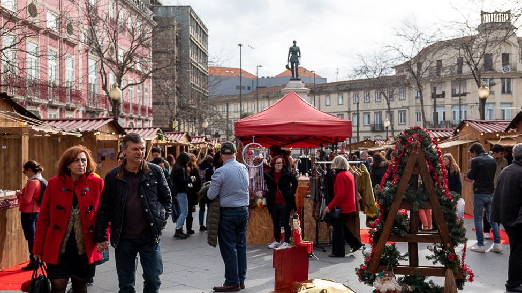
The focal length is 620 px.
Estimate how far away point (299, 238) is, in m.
5.09
